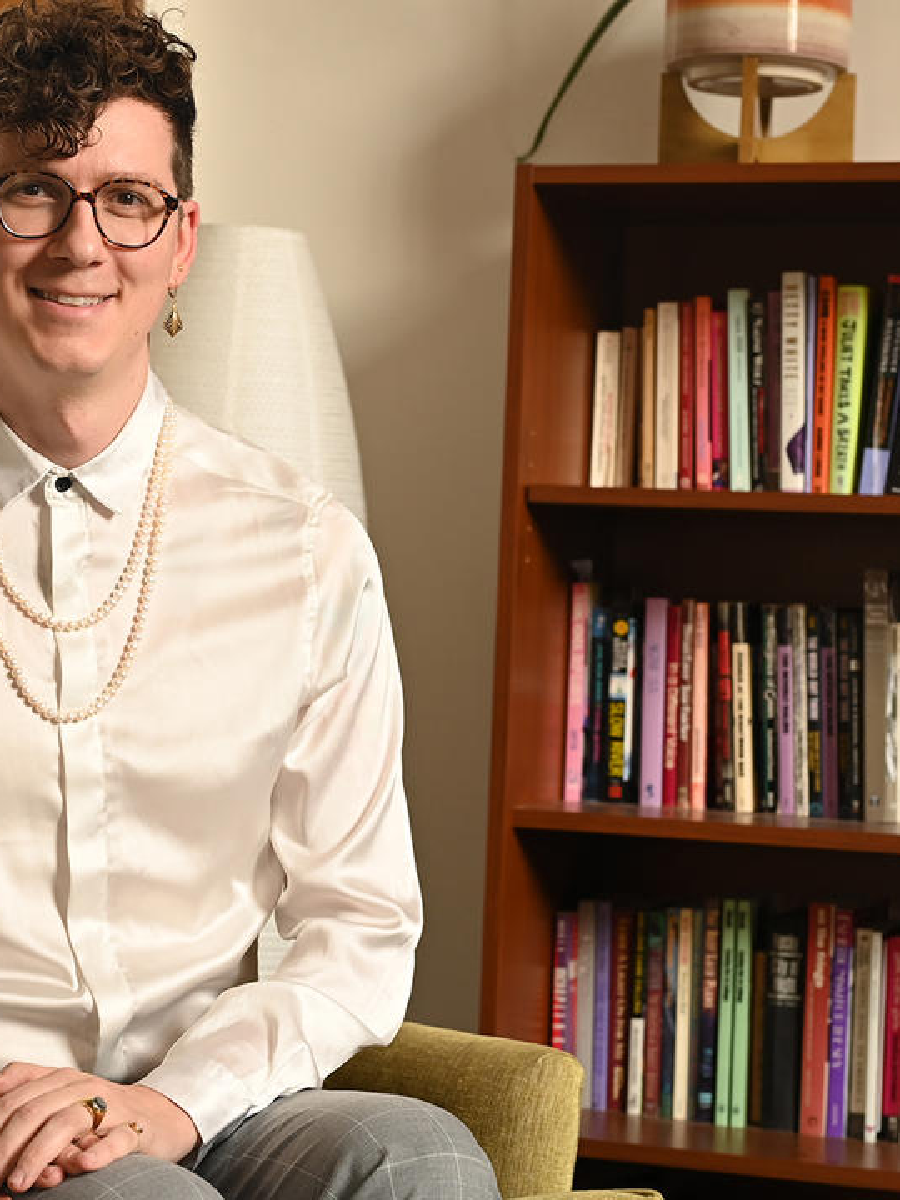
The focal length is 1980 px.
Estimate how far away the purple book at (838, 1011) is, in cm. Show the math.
Opposite edges: (844, 910), (834, 1136)
True span ≈ 25.7 cm
Span in the image = √((844 − 834)² + (1136 − 910)²) = 226 px
Depth = focal length × true span ÷ span in the image = 1980 × 25.7 ÷ 226 = 225.2 cm
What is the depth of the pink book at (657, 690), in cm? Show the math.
Opposite edges: (658, 597), (648, 808)
True span ≈ 24.6 cm
Span in the image = √((658 − 648)² + (808 − 597)²) = 211 px
Depth = focal length × true span ÷ span in the image = 1980 × 24.6 ÷ 211 = 230.8 cm
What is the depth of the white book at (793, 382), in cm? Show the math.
Opposite edges: (794, 271), (793, 492)
True span ≈ 25.0 cm
Span in the image = √((794 − 793)² + (492 − 271)²) = 221 px
Depth = focal length × true span ÷ span in the image = 1980 × 25.0 ÷ 221 = 224.0 cm
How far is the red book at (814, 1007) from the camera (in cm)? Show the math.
Opposite edges: (820, 904), (811, 1136)
True span ≈ 26.5 cm
Span in the image = √((820 − 811)² + (1136 − 904)²) = 232 px
Depth = focal length × true span ÷ span in the image = 1980 × 26.5 ÷ 232 = 226.2 cm
